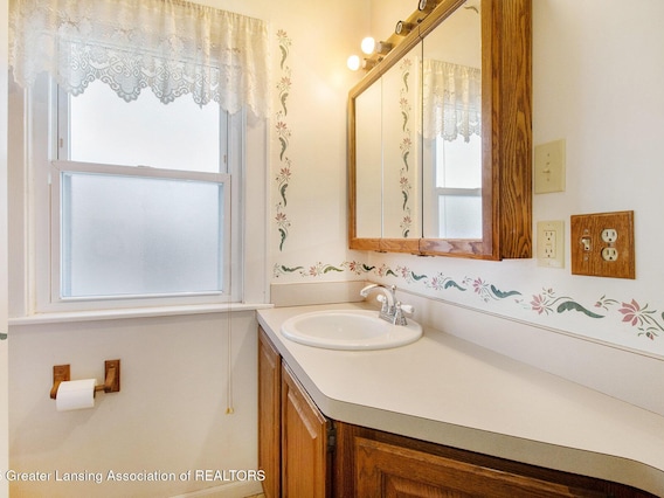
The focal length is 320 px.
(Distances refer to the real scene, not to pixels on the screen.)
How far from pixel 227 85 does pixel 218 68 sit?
0.29 ft

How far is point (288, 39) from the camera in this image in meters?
1.59

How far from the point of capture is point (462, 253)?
93cm

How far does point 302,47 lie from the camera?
5.32 ft

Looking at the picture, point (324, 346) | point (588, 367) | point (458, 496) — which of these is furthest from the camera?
point (324, 346)

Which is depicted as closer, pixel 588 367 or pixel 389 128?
pixel 588 367

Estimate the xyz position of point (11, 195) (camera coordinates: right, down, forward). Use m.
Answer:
(-1.19, -0.20, 1.24)

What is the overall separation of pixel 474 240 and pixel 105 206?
1.49m

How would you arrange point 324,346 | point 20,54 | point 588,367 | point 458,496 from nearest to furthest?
1. point 458,496
2. point 588,367
3. point 324,346
4. point 20,54

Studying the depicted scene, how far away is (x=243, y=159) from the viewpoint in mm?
1543

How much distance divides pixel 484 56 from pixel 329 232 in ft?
3.39

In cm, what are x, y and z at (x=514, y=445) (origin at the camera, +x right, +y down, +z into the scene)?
(32, 35, 55)

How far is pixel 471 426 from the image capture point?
58cm

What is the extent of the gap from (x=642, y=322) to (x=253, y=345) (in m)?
1.40

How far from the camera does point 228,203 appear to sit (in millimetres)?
1565

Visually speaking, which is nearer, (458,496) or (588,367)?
(458,496)

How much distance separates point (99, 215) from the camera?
1.41 m

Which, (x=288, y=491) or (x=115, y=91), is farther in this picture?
(x=115, y=91)

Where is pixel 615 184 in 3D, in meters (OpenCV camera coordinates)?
(0.63, -0.14, 0.68)

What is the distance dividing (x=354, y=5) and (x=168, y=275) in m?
1.69

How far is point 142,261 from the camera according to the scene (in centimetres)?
147

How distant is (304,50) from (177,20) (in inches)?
22.6

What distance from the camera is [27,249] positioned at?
1273 millimetres
